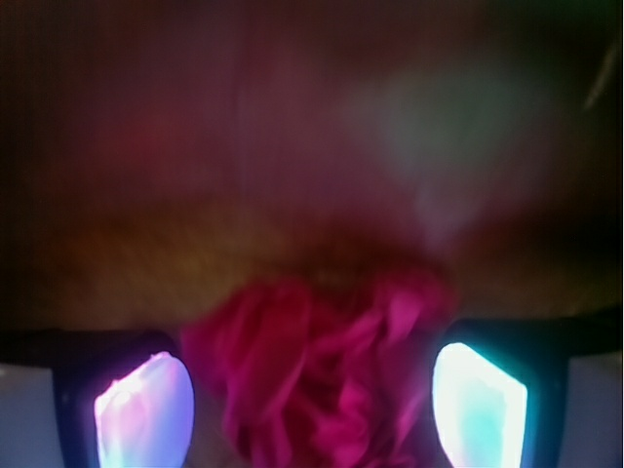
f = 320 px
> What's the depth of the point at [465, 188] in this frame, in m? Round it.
Around 0.09 metres.
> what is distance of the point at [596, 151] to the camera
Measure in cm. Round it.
Around 9 centimetres.
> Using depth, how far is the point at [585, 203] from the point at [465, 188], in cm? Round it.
Around 4 centimetres.
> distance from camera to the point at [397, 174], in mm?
Around 86 millimetres.
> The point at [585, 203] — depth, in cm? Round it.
Around 9 centimetres.
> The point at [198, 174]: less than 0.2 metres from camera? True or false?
True.
